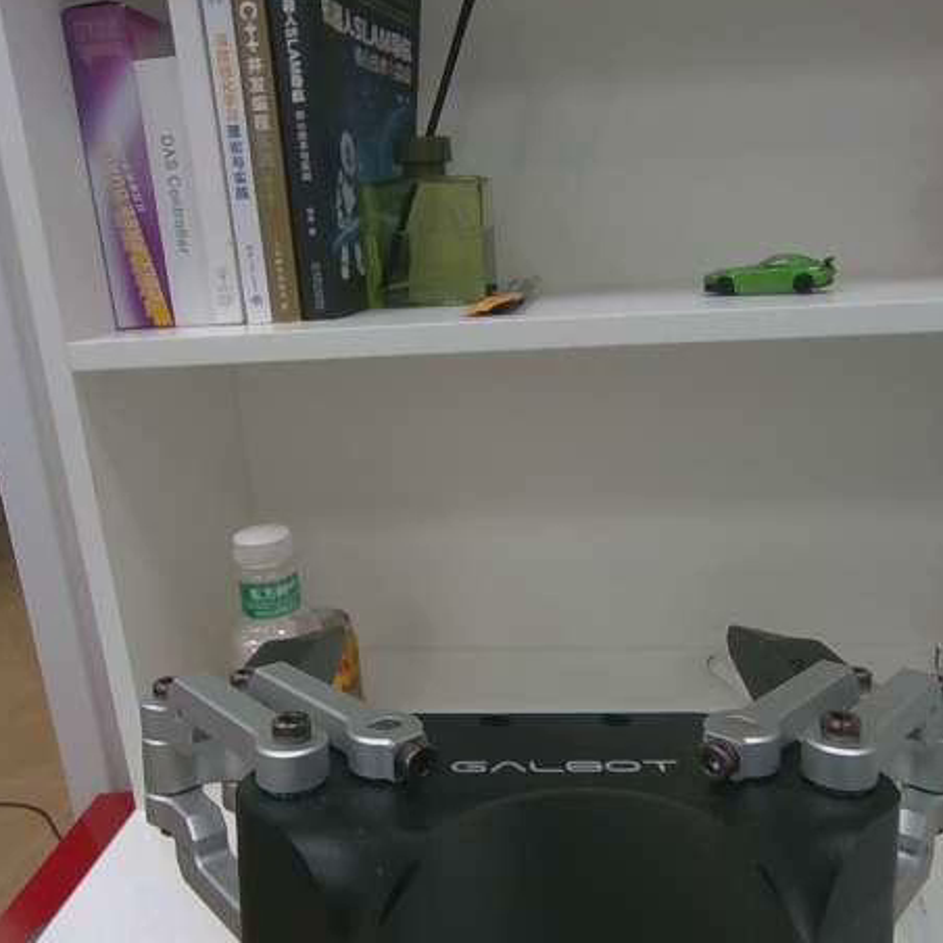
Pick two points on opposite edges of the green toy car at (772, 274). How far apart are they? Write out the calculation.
Physical size ~ 7.7 cm
Edge pixels: (710, 274), (835, 274)
Apparent size = 835 - 710 = 125 px
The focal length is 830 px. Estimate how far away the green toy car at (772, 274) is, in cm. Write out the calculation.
Depth = focal length * physical size / apparent size = 830 * 7.7 / 125 = 51.1 cm
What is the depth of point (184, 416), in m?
0.66
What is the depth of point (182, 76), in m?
0.51
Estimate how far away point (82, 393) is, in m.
0.52
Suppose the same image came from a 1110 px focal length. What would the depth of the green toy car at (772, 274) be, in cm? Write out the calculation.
Depth = focal length * physical size / apparent size = 1110 * 7.7 / 125 = 68.4 cm
